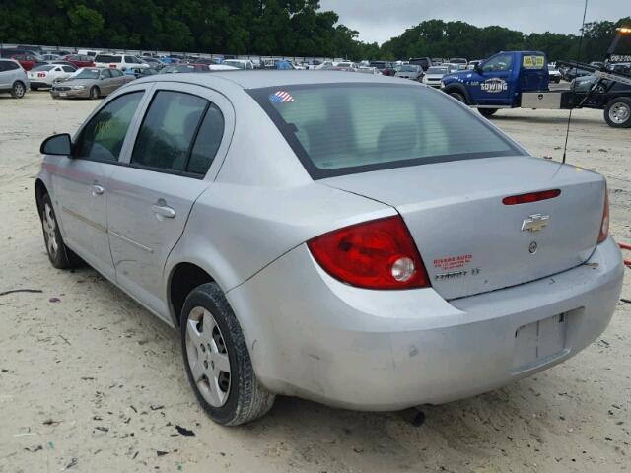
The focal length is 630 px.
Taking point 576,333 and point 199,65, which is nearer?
point 576,333

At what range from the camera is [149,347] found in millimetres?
3764

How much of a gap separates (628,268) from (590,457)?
9.69ft

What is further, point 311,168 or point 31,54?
point 31,54

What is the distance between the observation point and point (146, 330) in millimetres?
3994

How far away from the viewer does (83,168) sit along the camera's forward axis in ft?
13.4

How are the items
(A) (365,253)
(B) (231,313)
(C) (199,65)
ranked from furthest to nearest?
(C) (199,65)
(B) (231,313)
(A) (365,253)

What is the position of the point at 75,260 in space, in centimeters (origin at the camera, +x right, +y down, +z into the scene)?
(-193, 19, 503)

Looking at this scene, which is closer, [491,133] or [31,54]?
[491,133]

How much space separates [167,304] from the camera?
3.24 m

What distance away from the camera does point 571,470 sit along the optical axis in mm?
2652

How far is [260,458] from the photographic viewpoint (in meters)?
2.72

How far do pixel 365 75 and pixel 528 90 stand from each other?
1698 cm

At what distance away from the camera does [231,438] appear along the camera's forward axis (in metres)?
2.86

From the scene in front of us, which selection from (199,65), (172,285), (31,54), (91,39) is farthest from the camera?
(91,39)

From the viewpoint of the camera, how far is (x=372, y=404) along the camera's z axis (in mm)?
2291

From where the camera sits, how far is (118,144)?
381 centimetres

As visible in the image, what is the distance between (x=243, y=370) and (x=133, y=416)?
29.6 inches

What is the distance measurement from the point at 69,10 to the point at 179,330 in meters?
71.0

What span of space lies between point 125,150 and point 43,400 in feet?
4.79

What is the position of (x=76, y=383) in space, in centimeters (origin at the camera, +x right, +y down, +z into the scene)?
(-126, 78, 331)

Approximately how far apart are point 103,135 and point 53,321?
1267 mm

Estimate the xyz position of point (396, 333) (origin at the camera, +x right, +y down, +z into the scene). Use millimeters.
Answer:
(282, 337, 2170)
